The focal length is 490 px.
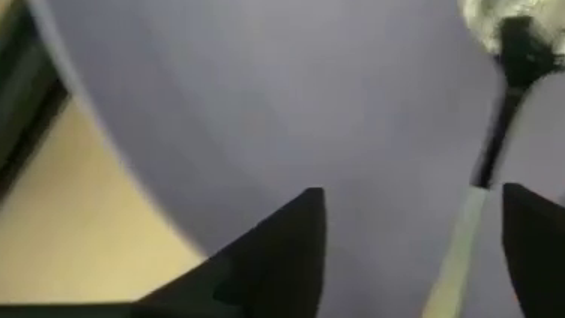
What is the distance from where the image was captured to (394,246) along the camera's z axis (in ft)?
0.478

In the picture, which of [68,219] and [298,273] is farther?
[68,219]

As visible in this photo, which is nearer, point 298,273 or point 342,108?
point 298,273

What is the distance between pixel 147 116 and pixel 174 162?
0.016 metres

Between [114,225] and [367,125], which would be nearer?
[367,125]

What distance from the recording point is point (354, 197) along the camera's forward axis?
0.148 m

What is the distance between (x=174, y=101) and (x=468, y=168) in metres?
0.090

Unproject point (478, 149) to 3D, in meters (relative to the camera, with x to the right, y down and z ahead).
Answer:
(0.055, -0.003, 0.129)

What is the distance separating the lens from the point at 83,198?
0.190 m

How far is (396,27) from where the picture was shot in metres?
0.132

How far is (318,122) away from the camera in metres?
0.147

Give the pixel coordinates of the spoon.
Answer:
(526, 15)

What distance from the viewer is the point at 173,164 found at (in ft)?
0.497

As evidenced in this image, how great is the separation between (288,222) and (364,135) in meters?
0.063

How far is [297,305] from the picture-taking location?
82mm

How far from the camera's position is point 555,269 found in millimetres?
75

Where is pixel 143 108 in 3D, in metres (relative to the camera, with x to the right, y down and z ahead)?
(-0.040, -0.015, 0.149)

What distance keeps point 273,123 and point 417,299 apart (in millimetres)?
70
